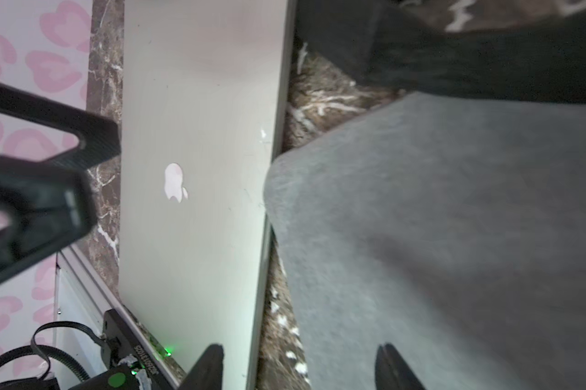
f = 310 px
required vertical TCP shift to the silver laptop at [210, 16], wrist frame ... up 9.1 centimeters
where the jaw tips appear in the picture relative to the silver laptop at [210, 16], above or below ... below
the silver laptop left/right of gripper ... left
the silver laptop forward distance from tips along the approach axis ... 17.8 centimeters
